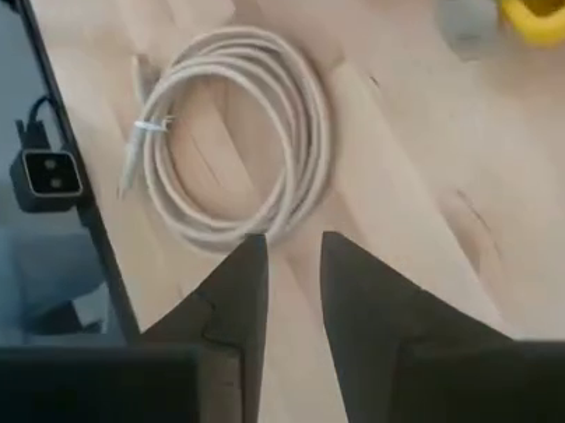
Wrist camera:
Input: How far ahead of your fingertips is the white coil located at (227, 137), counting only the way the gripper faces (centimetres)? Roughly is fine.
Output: Estimated 20 cm.
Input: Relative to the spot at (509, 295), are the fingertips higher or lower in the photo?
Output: The fingertips are higher in the photo.
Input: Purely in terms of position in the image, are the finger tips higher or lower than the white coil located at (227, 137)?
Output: The finger tips are lower in the image.
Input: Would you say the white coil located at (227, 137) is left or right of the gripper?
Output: Left, judging by the image.
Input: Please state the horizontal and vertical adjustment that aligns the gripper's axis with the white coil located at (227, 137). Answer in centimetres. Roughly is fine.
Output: Move 3 cm left and 3 cm down.
